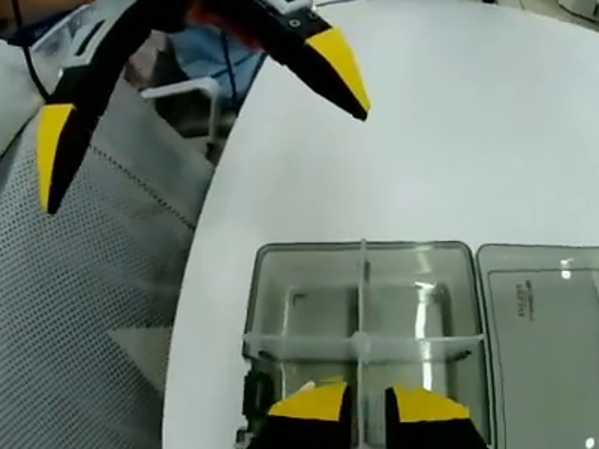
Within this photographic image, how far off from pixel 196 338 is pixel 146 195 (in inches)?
4.85

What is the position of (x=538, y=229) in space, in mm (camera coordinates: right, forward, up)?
(175, 186, -1)

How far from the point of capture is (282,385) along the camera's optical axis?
0.560 feet

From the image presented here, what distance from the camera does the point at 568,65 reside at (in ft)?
1.009

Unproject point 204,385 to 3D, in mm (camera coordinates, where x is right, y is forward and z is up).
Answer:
(-67, 182, -102)

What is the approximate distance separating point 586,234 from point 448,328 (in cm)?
14.7

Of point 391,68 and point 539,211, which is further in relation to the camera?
point 391,68

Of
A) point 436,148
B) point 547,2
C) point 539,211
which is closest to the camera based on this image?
point 539,211

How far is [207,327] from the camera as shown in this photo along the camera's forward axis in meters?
0.204

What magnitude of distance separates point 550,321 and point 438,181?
0.448 feet

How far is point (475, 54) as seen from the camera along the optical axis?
336 mm

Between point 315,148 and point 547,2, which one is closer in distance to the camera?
point 315,148

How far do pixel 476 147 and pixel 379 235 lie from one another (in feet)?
0.422

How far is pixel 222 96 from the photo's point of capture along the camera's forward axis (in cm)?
82.3

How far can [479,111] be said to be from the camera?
0.268 m

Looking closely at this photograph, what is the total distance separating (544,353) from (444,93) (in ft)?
0.900

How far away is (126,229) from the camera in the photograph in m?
0.226

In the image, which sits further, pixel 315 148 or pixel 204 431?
pixel 315 148

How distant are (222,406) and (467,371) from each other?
0.483 feet

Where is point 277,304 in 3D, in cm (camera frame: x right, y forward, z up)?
(-1.4, 19.2, -4.9)

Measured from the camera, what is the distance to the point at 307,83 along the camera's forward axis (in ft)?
0.498

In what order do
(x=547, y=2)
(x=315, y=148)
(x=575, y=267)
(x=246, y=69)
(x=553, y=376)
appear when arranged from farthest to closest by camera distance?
(x=547, y=2) → (x=246, y=69) → (x=315, y=148) → (x=575, y=267) → (x=553, y=376)

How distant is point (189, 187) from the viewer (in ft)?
0.907
